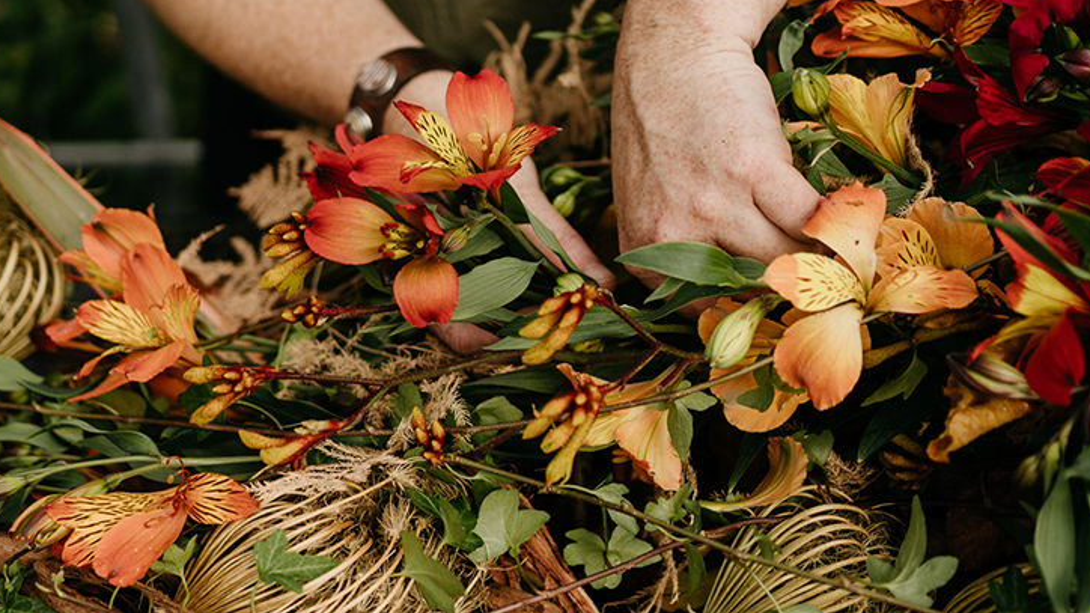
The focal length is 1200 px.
Q: Where along the depth axis is the wristwatch, counting from the camera?
A: roughly 62.5 cm
Q: Report the longest visible dimension of the red alstroemeria flower seen at [134, 523].
A: roughly 8.3 cm
Q: For the log: distance between the wristwatch seen at [386, 88] and the dried fiber bundle seen at [331, 592]?
A: roughly 28.2 cm
Q: Tell me how far into the scene the red alstroemeria flower seen at [134, 523] sits, measured from the camera.
A: roughly 41.6 cm
